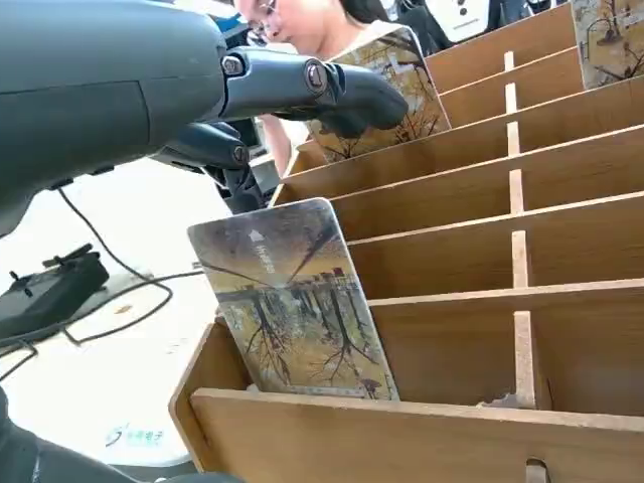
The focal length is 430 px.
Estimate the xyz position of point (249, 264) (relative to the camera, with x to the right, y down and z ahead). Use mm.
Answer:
(-22, 7, 126)

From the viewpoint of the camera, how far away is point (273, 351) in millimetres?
135

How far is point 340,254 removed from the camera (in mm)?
110

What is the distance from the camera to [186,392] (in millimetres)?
129

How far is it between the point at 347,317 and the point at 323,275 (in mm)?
13

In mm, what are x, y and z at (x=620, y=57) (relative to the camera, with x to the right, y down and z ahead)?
(84, -52, 127)

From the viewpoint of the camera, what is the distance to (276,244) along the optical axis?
0.118m

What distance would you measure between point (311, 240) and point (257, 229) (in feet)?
0.056

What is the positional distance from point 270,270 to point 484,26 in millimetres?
1690

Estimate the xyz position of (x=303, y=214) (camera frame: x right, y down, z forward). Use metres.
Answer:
(-0.005, -0.007, 0.110)

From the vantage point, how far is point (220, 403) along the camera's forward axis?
12.1 centimetres

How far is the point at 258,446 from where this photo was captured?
121 mm

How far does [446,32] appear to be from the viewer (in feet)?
5.000

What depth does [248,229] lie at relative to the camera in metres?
0.120

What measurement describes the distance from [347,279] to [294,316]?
0.076 ft

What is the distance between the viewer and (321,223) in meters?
0.109
